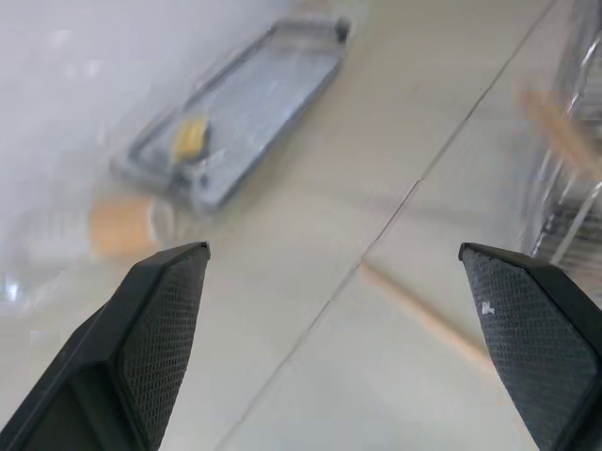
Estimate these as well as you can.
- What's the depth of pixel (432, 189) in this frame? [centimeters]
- 36.3 cm
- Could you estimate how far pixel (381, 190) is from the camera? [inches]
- 15.0 in
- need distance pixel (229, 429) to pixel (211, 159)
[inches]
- 11.7 in
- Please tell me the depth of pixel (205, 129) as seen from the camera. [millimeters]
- 492 mm
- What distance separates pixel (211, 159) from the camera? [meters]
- 0.452 m
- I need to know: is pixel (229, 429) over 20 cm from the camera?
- yes
